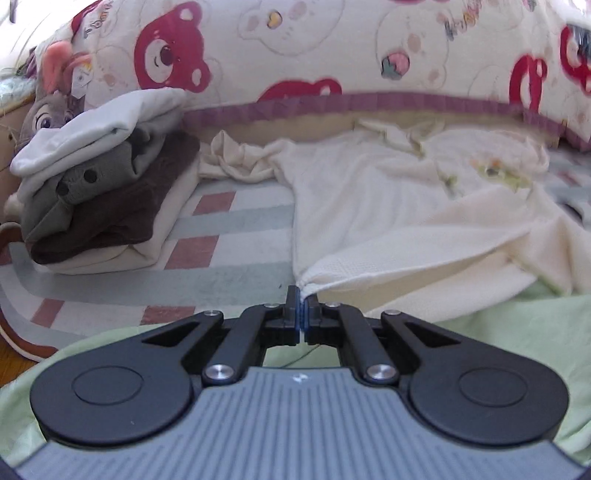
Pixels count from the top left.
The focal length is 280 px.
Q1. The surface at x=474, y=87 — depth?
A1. It's roughly 52.8 centimeters from the lens.

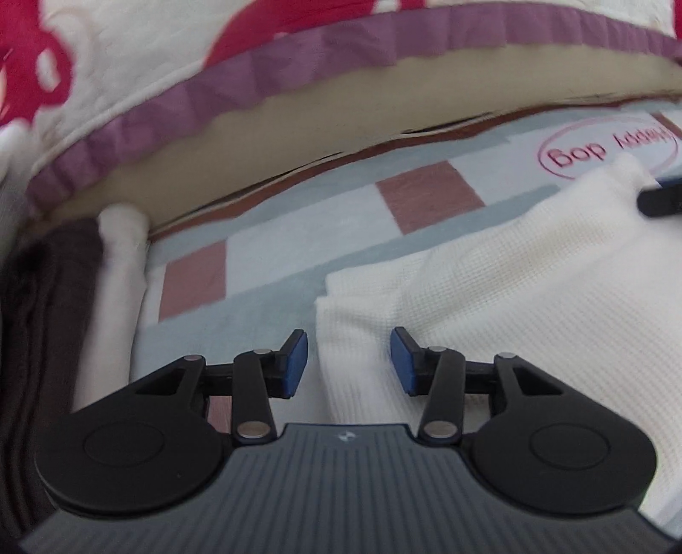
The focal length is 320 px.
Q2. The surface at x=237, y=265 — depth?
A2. It's roughly 26.1 centimeters from the lens.

